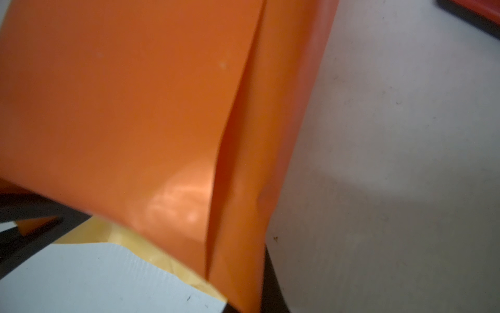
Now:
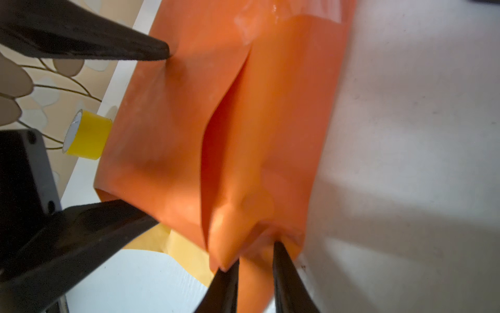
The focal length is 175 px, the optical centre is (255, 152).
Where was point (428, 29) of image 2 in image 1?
[402, 22]
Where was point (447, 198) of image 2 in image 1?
[396, 176]
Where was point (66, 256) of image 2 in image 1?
moved
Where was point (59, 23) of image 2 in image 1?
moved
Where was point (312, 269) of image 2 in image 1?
[283, 240]
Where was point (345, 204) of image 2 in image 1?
[317, 180]
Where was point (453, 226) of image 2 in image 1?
[398, 197]
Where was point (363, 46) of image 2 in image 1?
[346, 24]
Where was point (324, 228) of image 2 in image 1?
[296, 202]
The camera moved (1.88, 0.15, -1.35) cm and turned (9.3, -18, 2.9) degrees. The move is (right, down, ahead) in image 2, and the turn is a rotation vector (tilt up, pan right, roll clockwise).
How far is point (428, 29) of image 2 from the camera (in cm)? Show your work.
Match in image 1: (402, 22)
Lens distortion: small, but non-square pixels can throw off triangulation
Depth by eye ~ 9.9 cm
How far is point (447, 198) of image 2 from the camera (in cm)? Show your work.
Match in image 1: (396, 176)
Lens distortion: small
With the camera's turn undone = (396, 176) rotated by (-9.3, 18, -2.9) degrees = (537, 211)
Shift in x = 537 - 447 = 90 px
Pixels from centre = 537 - 255 = 282 px
Depth = (focal length * move right - pixels from centre * move ahead) / shift = (175 * 1.88 - 282 * (-1.35)) / 90 = (329 - (-380.7)) / 90 = 709.7 / 90 = 7.9 cm
